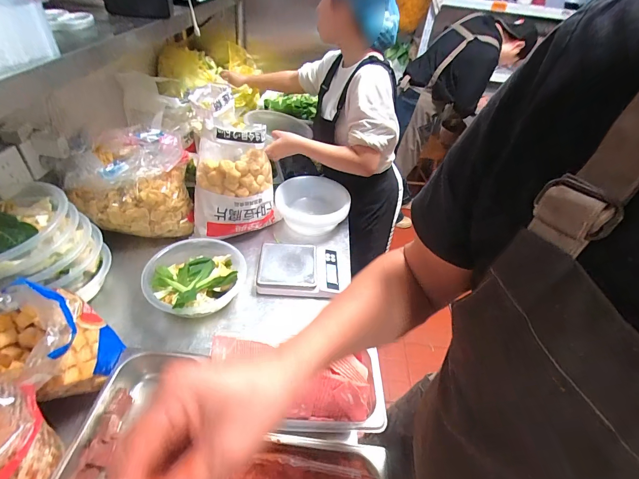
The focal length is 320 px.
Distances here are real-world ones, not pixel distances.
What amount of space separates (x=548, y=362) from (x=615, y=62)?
17.2 centimetres

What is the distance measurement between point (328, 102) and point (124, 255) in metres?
0.768

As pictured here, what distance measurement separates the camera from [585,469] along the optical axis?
174 mm

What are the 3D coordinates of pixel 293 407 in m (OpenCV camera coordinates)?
(-0.019, 0.122, 0.233)

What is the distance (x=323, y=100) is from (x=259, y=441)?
1072 millimetres

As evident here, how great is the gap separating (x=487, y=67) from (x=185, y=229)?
6.219ft

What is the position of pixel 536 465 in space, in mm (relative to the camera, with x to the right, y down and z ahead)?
(131, 137, 194)

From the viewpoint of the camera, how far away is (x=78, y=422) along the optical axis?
54.5 centimetres

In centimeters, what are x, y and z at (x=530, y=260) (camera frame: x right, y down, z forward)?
(13.2, 1.3, 20.2)

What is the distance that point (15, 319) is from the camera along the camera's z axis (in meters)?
0.542

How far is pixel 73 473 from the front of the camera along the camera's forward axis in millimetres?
474

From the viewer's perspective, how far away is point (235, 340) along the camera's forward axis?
62.5 cm

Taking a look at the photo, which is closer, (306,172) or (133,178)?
(133,178)

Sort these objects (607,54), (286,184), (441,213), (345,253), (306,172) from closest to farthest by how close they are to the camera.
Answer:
(607,54), (441,213), (345,253), (286,184), (306,172)

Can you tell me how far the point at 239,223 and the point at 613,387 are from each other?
32.17 inches

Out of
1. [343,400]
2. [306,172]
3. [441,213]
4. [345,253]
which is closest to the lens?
[441,213]

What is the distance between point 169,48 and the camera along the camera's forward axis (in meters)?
1.106

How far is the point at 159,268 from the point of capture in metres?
0.722

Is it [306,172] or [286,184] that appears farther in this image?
[306,172]

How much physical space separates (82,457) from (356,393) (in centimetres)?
43.6

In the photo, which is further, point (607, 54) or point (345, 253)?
point (345, 253)

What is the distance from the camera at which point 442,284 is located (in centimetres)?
39.9

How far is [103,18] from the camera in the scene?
26.56 inches
